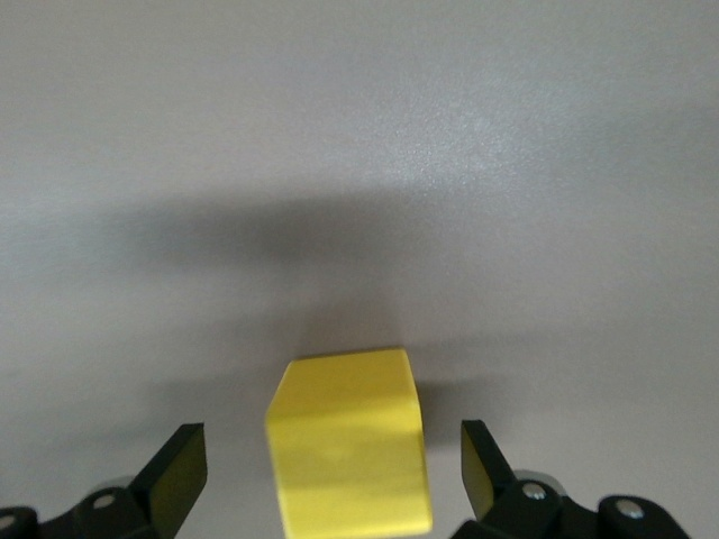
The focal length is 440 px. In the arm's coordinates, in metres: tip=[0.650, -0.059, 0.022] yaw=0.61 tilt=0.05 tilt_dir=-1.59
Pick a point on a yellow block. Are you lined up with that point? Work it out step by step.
Yellow block: pixel (352, 454)
Spot straight below the gripper: (333, 429)
Offset right in the image ≈ 0.008 m
Offset up in the image ≈ 0.006 m (as if seen from straight overhead; perspective puts the point's pixel below the landing spot)
Image right, in the arm's axes = (cos(yaw), sin(yaw)) = (cos(0.61), sin(0.61)) = (0.820, 0.573)
Image up, in the arm's axes = (-sin(yaw), cos(yaw)) = (-0.573, 0.820)
Move = offset right · image right + offset up · image up = 0.008 · (0.820, 0.573) + 0.006 · (-0.573, 0.820) = (0.003, 0.010) m
Goal = tip + move = (0.650, -0.059) + (0.003, 0.010) = (0.653, -0.049) m
Distance to move = √(0.003² + 0.010²) = 0.010 m
Lined up (within 0.02 m)? 0.010 < 0.02, so yes
